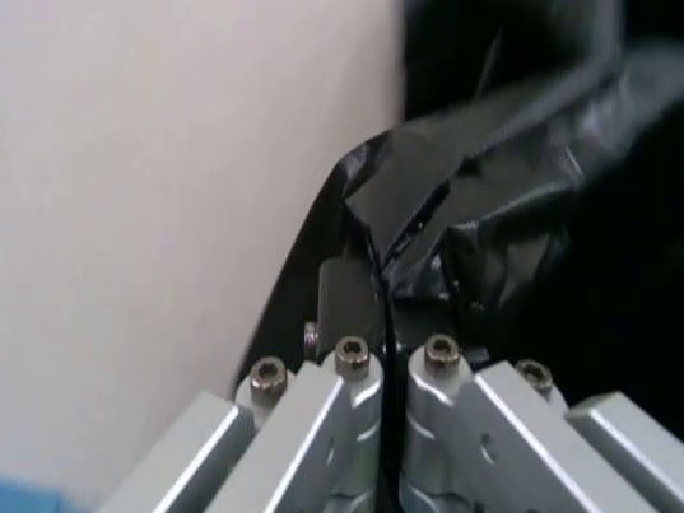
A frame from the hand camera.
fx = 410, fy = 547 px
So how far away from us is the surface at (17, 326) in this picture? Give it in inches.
about 11.8 in
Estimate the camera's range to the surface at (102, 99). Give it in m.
about 0.260 m
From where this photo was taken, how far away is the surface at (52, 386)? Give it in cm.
about 32.1 cm
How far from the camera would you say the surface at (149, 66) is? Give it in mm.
about 258 mm
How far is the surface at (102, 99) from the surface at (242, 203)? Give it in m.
about 0.102 m
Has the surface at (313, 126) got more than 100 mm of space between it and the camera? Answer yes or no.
yes
